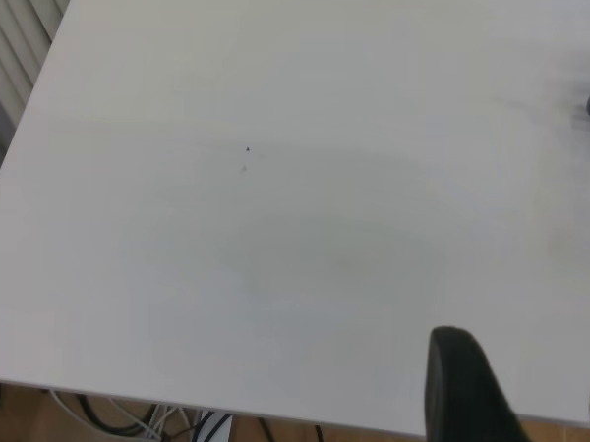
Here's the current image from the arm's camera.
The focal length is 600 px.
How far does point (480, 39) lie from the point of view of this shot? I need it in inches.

24.1 in

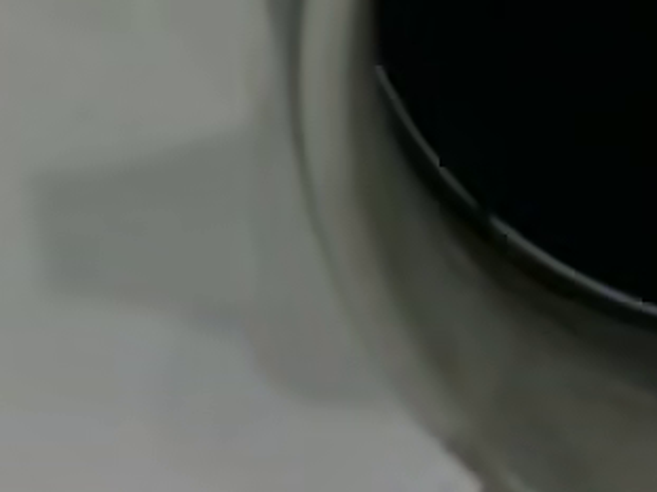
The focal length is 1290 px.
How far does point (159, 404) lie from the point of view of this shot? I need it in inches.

8.6 in

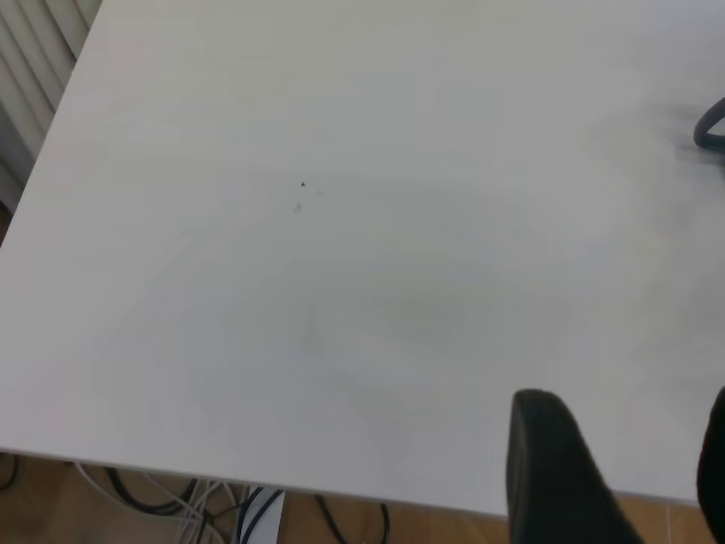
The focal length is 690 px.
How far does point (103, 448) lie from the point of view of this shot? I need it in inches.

18.2 in

